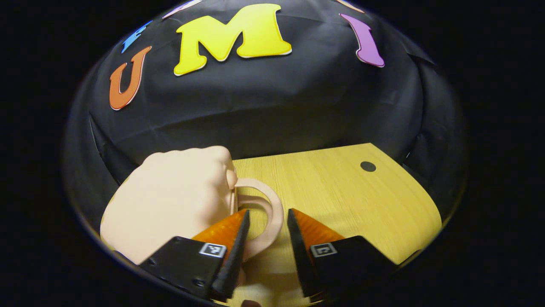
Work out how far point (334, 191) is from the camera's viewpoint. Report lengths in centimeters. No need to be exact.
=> 27 cm.
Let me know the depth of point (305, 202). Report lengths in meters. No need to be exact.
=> 0.26 m.
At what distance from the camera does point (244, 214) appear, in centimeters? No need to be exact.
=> 13 cm.
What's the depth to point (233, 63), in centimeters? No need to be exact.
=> 25 cm.
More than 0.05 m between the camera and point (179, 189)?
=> Yes.
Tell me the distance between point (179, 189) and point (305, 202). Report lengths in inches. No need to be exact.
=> 9 in.
